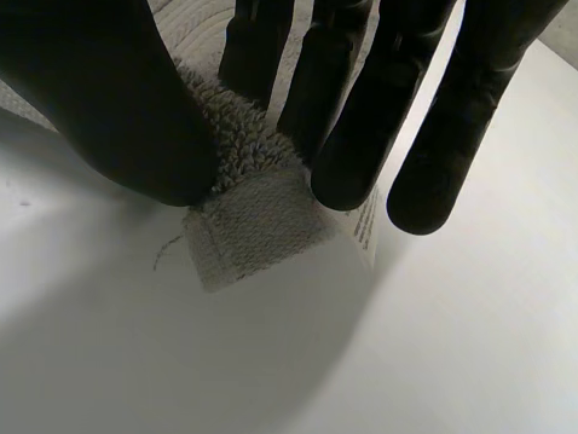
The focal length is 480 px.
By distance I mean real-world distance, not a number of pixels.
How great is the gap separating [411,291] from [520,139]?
18.8 centimetres

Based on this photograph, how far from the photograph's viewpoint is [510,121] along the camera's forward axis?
1.095 ft

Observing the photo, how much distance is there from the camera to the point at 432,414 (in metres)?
0.160

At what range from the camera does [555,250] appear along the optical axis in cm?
24.7

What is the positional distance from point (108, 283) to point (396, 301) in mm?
103

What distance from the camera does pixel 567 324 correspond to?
0.217 metres

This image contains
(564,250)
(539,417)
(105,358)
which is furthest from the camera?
(564,250)

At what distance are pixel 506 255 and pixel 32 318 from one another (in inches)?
7.81

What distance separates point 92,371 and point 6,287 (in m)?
0.033

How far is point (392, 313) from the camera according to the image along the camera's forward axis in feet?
0.577

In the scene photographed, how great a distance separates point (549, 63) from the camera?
0.502 metres

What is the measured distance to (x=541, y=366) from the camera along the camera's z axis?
0.194m

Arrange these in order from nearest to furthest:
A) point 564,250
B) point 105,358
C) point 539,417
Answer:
1. point 105,358
2. point 539,417
3. point 564,250

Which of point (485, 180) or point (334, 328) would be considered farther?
point (485, 180)

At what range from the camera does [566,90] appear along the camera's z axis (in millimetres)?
458

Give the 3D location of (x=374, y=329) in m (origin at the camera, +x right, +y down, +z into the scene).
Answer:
(0.030, 0.040, 0.169)

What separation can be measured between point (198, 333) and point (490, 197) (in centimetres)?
17.6

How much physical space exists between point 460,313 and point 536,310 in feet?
0.154

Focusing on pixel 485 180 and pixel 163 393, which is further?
pixel 485 180

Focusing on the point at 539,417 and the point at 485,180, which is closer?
the point at 539,417

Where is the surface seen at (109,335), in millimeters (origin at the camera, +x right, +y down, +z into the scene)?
(-50, 33, 129)

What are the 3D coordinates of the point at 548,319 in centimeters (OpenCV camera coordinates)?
(11.5, 4.6, 21.3)

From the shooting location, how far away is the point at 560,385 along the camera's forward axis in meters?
0.193
